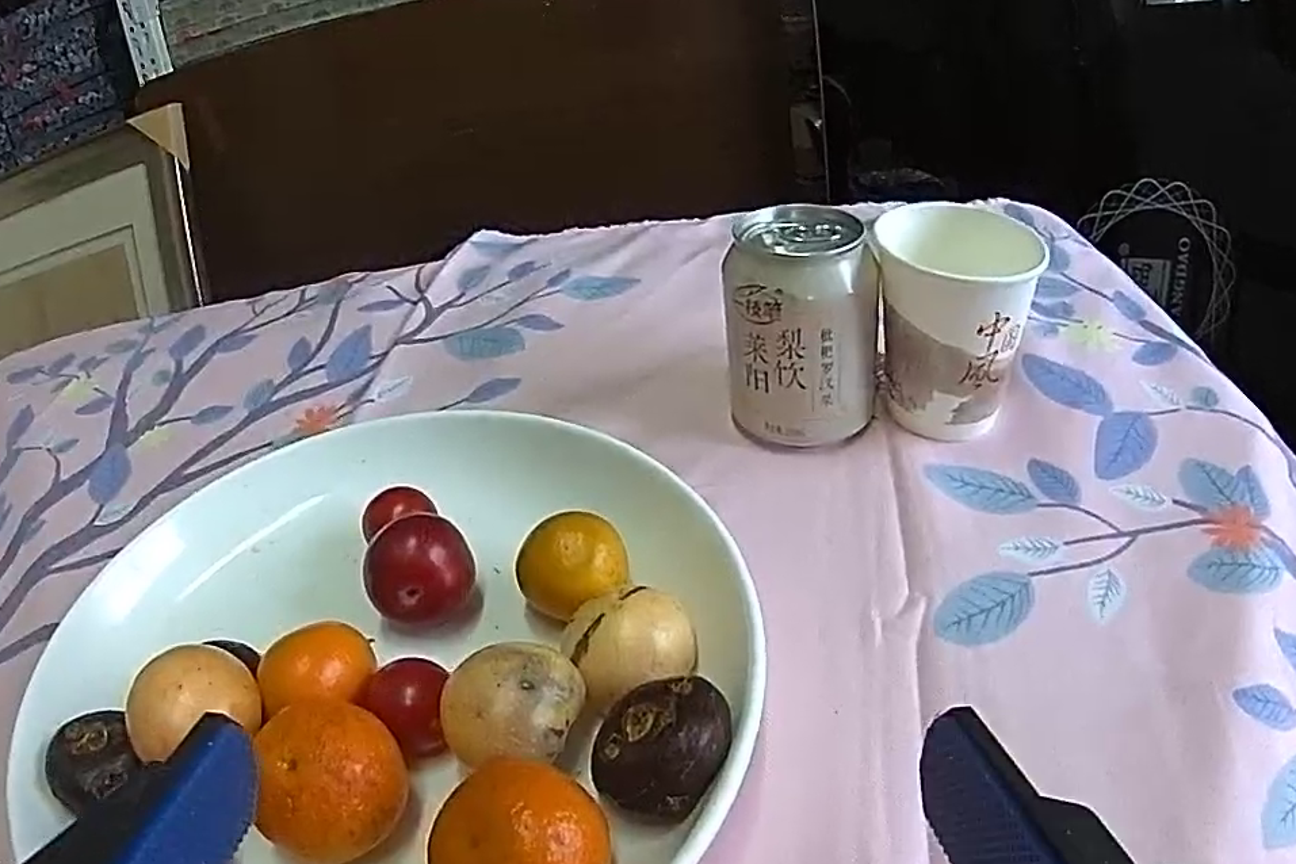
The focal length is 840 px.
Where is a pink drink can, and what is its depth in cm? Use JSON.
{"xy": [801, 328], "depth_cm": 31.4}
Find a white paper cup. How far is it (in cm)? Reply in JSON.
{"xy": [956, 321], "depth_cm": 29.6}
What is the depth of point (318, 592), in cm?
31.6
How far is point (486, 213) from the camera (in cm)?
107.8
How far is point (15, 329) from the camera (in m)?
1.10
